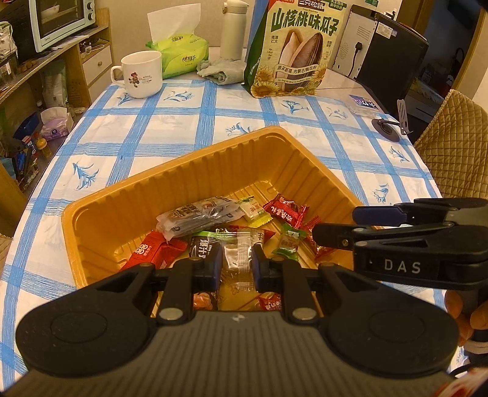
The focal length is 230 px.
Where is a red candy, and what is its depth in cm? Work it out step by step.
Position in the image: (280, 207)
Endpoints: (268, 202), (303, 218)
Size in pixels = √((303 - 268)² + (218 - 202)²) = 38 px
Physical size ≈ 4.6 cm
Depth = focal length · physical size / size in pixels = 230 · 4.6 / 38 = 27.8 cm
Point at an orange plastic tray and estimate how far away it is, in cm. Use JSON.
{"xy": [265, 163], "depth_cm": 28.9}
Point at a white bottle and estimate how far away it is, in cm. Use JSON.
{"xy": [234, 10], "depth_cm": 45.8}
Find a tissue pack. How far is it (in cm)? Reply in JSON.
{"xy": [182, 51], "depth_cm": 44.0}
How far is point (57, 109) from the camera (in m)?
0.685
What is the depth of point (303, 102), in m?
0.466
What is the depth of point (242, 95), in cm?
44.9
